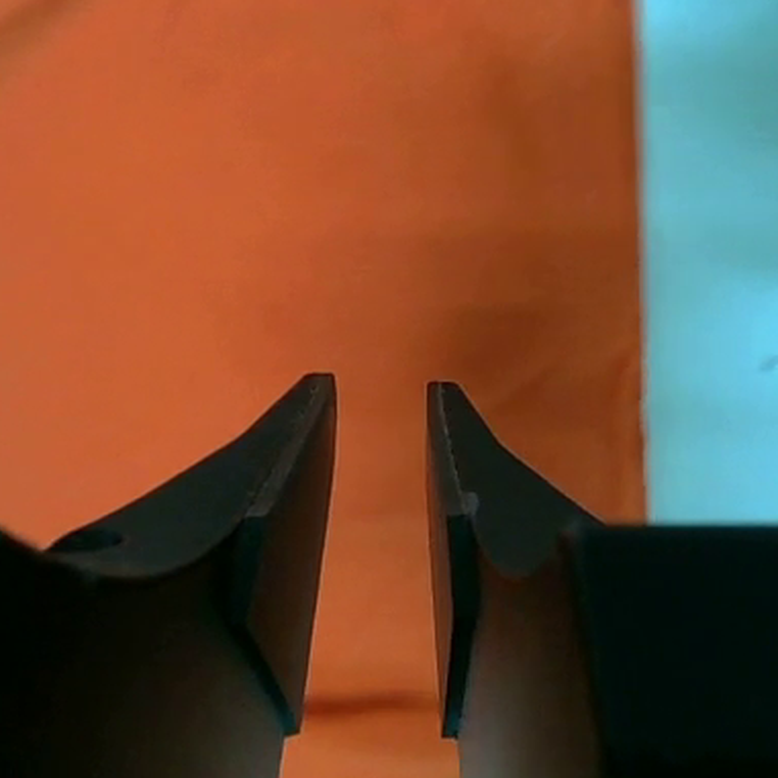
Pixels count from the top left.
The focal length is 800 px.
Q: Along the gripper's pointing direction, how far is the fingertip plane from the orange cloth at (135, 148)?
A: 0.07 meters
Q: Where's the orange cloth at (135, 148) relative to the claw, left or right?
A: Left
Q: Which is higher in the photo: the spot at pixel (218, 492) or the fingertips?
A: The fingertips
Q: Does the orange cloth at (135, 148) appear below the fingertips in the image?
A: No
